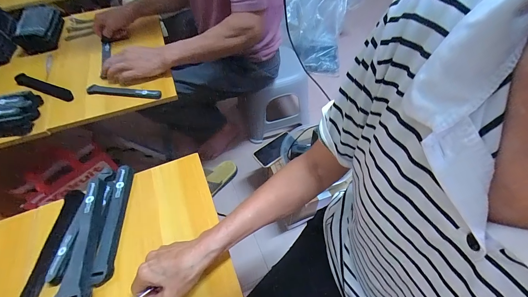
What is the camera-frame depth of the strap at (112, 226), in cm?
42.1
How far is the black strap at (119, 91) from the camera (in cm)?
63.1
